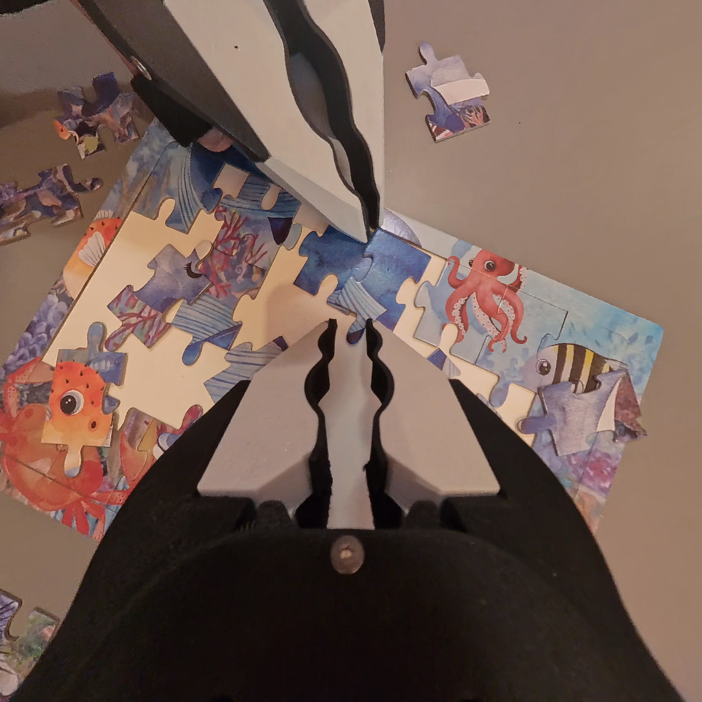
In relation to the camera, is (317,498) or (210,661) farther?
(317,498)

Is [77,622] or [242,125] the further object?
[242,125]

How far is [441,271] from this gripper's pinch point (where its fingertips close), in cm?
5.6

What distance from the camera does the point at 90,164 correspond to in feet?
0.547

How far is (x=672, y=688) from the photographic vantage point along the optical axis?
0.132 feet

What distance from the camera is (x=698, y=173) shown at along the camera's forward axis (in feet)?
0.539

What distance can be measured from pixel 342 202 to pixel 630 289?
159 millimetres

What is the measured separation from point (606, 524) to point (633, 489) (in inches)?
0.88

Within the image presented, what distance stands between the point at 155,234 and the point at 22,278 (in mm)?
74

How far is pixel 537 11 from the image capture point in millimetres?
178

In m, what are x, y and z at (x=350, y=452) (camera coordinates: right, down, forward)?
(0.000, 0.051, 0.148)

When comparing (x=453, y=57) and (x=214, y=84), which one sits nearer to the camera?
(x=214, y=84)

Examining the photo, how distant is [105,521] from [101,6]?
190mm

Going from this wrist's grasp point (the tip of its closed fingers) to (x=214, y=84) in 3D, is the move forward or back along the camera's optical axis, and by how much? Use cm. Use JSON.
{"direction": "back", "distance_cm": 6.6}

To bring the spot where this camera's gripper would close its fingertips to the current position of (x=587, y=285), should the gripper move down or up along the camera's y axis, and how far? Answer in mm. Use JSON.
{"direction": "up", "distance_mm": 21}

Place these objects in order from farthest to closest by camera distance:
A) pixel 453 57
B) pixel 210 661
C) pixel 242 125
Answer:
1. pixel 453 57
2. pixel 242 125
3. pixel 210 661

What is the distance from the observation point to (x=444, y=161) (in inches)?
6.56

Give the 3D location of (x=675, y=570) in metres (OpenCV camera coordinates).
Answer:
(0.154, 0.104, 0.140)

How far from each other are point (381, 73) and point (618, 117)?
0.155 m

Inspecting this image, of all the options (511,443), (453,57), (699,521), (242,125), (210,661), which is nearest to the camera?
(210,661)

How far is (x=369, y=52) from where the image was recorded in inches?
4.22

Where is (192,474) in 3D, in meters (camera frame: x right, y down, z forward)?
(-0.035, 0.027, 0.065)

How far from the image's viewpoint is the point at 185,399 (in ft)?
0.496

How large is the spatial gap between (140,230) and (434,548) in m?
0.199

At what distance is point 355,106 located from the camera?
112 millimetres

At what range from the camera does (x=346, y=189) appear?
4.90 inches

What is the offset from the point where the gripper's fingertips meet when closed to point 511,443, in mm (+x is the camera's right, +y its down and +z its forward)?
(40, 38, -79)
